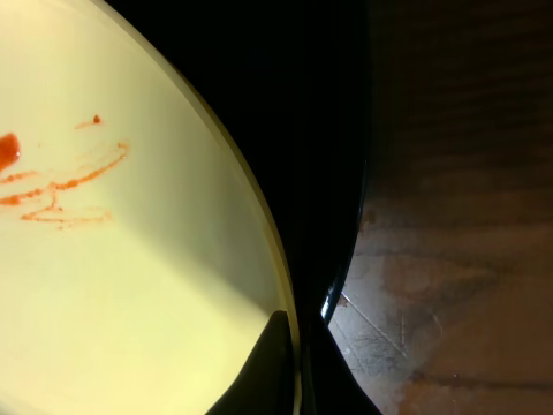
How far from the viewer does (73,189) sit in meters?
0.118

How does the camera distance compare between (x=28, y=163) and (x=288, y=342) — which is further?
(x=28, y=163)

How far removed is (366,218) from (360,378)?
0.067 meters

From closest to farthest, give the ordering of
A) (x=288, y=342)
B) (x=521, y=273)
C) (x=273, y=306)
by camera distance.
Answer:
(x=288, y=342)
(x=273, y=306)
(x=521, y=273)

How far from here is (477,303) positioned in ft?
0.430

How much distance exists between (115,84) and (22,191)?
0.159 ft

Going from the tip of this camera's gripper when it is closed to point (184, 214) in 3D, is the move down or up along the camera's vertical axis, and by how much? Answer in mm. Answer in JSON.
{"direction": "up", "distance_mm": 32}

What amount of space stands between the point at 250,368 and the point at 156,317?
6.5 cm

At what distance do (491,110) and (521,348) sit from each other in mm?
89

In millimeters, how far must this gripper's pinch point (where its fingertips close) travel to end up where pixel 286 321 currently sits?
12

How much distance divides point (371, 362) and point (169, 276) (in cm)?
8.4

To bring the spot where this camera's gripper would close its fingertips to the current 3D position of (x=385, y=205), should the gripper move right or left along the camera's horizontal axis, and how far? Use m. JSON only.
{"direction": "right", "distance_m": 0.033}

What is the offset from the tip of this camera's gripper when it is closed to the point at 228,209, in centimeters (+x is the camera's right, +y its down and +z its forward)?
(-1.7, -3.4, 1.2)

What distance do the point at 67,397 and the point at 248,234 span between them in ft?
0.314

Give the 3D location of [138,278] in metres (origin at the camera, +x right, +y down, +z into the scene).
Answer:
(-0.044, 0.022, 0.120)

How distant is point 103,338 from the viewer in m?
0.129

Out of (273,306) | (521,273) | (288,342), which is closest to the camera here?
(288,342)

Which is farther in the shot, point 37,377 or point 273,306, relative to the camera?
point 37,377

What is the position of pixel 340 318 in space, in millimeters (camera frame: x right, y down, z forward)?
(24, 42, 140)

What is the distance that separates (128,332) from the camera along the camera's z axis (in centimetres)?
12.6

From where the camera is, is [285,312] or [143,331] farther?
[143,331]

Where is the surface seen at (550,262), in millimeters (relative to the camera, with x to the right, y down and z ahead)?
(94, 19, 123)

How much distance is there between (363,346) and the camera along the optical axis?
142 mm

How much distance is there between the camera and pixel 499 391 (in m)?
0.140

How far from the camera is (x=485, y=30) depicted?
0.106m

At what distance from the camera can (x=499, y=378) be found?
0.139 metres

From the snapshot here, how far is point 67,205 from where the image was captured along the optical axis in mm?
119
